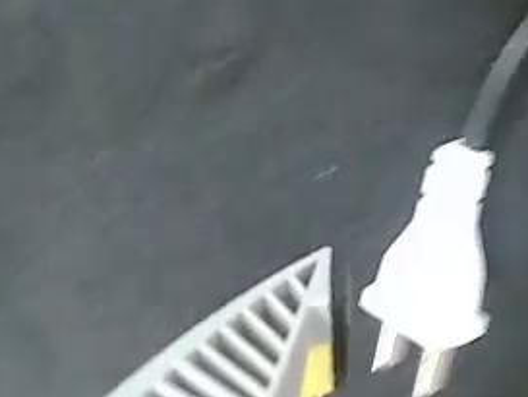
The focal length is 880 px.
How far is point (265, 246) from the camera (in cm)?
19.0
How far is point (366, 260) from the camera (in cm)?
19.2
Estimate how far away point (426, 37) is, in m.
0.18
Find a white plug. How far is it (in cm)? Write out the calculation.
Location: (426, 291)
Edges: (390, 244), (482, 291)
Size in the image = √((482 − 390)² + (291 − 244)²) = 103 px
Real size ≈ 2.2 cm
Depth = focal length × real size ÷ size in the image = 880 × 2.2 ÷ 103 = 18.8 cm
